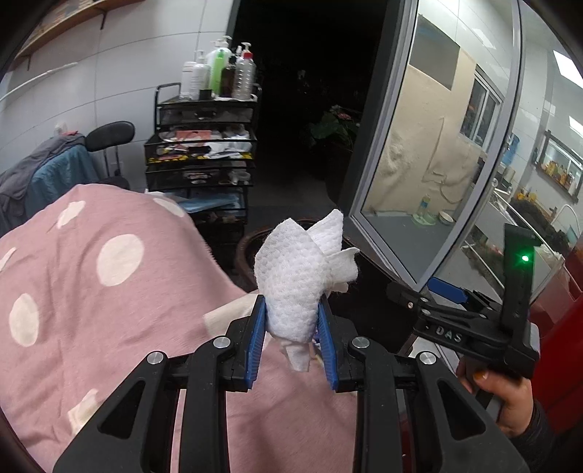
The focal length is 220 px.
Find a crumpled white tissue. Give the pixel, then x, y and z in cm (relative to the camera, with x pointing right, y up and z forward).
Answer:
(302, 276), at (0.5, -1.7, 11.7)

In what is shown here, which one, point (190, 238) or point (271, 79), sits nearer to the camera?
point (190, 238)

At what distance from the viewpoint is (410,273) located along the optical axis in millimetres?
1221

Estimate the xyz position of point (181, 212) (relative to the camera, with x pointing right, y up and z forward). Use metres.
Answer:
(-0.210, 0.061, 0.385)

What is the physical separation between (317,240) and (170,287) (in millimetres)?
150

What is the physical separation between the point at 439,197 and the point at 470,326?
2.28m

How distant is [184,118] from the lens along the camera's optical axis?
587 mm

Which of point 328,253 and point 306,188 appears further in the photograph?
point 306,188

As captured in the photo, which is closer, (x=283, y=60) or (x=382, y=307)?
(x=382, y=307)

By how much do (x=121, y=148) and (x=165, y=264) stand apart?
1.17 meters

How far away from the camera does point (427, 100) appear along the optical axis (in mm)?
1157

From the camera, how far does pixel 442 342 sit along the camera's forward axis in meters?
0.13

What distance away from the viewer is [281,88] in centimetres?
285.8

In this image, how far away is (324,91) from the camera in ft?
9.34

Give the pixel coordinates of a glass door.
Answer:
[437,145]

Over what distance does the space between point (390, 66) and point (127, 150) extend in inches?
64.74

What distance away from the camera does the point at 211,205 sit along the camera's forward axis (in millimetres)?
691

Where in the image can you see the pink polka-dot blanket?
(91,291)

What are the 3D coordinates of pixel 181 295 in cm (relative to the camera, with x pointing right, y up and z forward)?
(-10.4, -4.8, 18.8)

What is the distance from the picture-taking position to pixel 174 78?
778 mm
